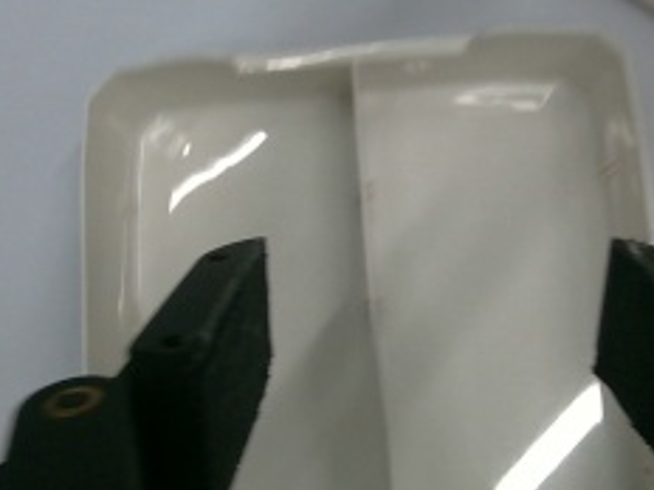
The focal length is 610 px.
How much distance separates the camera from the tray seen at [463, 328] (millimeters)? Around 209 mm.
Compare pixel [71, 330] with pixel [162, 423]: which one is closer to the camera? Pixel [162, 423].
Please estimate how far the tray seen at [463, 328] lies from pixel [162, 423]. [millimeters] Around 151 mm.
